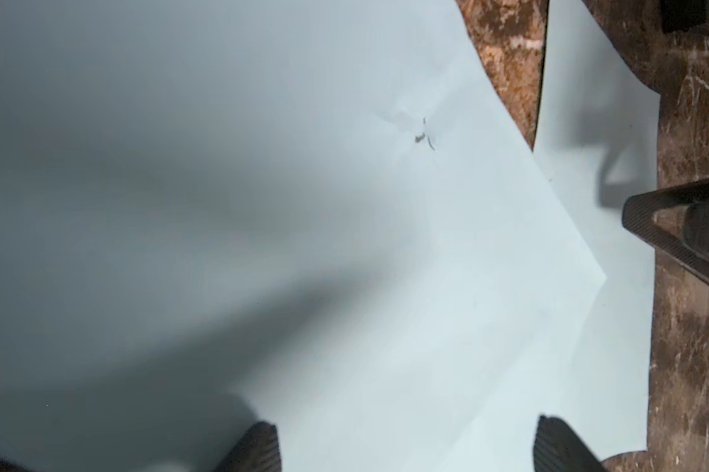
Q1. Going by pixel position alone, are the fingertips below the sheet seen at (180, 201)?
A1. yes

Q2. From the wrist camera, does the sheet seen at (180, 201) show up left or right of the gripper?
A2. left

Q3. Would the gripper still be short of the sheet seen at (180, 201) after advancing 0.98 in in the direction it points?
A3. no

